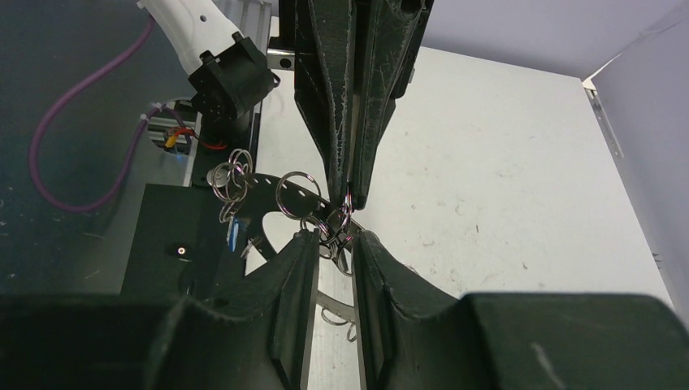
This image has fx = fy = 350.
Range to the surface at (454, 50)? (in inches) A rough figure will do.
30 in.
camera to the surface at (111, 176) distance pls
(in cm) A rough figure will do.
44 cm.
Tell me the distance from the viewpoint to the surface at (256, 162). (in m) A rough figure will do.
0.51 m.
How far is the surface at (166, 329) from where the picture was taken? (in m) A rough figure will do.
0.03 m.
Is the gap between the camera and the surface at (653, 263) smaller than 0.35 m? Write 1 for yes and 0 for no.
0
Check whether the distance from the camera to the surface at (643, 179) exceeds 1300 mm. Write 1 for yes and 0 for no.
0
